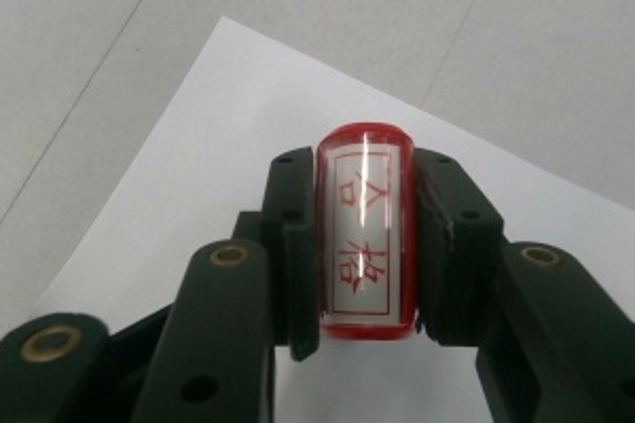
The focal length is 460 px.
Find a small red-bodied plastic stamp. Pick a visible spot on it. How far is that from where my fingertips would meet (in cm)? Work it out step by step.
Where the fingertips would meet: pixel (348, 212), depth ≈ 10.8 cm
Small red-bodied plastic stamp: pixel (363, 153), depth ≈ 10.2 cm
Forward = object depth - fingertip depth = 10.2 - 10.8 = -0.6 cm
Right of the fingertips ≈ 0.3 cm
Down from the fingertips ≈ -1.3 cm
Total distance = √(forward² + right² + down²) = √((-0.6)² + 0.3² + (-1.3)²) = 1.5 cm
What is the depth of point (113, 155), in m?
0.13
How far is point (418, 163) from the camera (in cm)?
10.6
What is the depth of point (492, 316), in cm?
8.4
